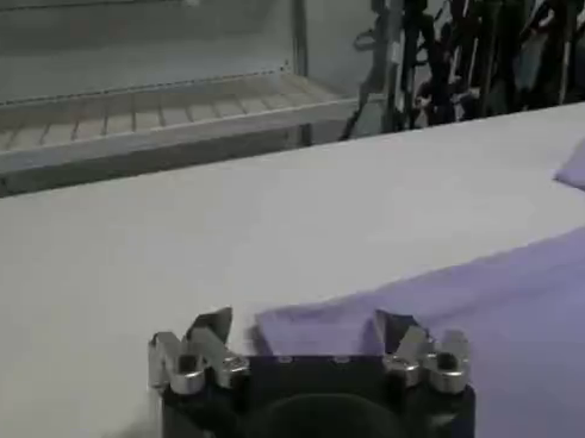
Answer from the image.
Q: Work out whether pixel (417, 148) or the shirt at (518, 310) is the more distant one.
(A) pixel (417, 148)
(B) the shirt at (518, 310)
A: A
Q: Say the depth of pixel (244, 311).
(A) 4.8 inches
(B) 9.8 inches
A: B
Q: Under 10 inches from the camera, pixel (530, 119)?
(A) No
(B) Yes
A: A
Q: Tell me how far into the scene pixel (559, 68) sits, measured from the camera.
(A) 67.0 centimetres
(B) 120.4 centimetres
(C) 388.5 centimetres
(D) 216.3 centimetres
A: B
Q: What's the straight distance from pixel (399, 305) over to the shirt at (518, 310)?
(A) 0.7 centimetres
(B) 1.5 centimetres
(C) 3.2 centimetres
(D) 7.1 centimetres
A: D
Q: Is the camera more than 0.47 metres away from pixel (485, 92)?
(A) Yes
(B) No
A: A
